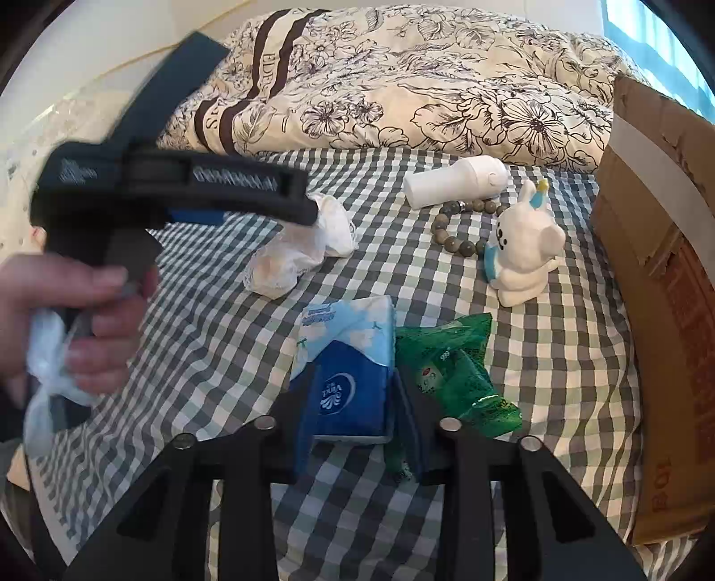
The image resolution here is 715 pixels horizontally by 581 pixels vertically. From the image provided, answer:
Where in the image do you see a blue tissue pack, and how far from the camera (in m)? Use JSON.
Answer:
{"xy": [344, 370], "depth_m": 0.109}

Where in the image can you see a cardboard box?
[662, 267]

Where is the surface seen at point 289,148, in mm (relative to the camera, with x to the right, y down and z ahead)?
(-97, -218, 345)

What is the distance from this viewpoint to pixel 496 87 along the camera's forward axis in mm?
244

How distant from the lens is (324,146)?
329 mm

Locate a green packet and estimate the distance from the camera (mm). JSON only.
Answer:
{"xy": [456, 376], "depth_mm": 111}

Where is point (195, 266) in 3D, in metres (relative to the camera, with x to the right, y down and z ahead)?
(-0.160, -0.033, 0.239)

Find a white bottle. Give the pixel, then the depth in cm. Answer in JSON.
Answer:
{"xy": [456, 180], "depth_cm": 21.7}

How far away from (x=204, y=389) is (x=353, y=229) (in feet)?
0.558

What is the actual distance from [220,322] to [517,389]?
19.6cm

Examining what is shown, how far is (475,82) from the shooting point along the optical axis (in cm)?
25.5

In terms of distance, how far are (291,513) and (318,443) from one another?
0.040 meters

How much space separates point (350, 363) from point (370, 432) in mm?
30

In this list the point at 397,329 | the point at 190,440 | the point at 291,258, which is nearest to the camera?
the point at 190,440

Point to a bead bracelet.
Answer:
[465,223]

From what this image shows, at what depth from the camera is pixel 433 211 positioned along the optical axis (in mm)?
232

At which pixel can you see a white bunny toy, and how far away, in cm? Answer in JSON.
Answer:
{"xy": [522, 250], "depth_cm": 13.1}

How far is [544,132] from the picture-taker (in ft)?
0.723

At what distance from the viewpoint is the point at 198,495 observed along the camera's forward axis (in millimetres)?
49

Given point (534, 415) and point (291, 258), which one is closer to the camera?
point (534, 415)

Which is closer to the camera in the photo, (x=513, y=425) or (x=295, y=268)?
(x=513, y=425)

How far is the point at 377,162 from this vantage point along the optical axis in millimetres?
299

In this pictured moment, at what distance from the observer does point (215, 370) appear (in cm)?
15.8
